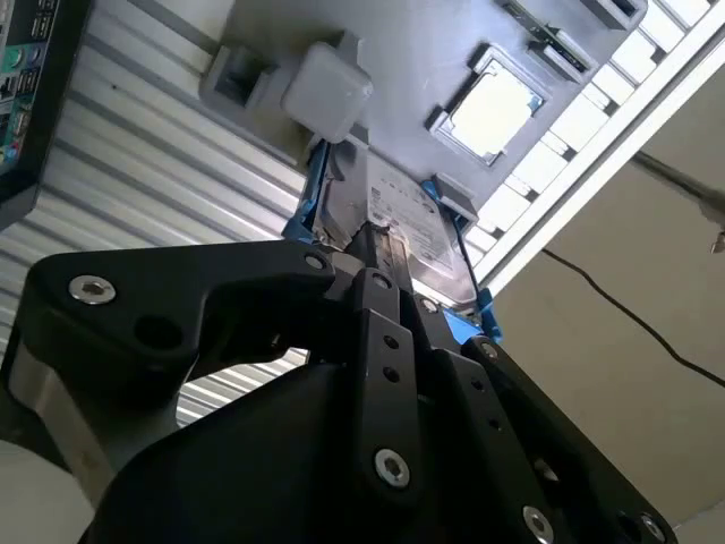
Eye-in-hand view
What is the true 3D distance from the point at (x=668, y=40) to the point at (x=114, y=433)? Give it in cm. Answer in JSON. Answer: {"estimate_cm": 37.5}
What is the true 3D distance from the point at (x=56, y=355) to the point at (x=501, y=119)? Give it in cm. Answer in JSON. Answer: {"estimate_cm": 29.8}
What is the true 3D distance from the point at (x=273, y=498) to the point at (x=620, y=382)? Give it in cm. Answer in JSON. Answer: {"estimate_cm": 203.5}
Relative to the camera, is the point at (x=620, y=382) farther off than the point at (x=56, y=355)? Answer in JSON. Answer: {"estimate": true}
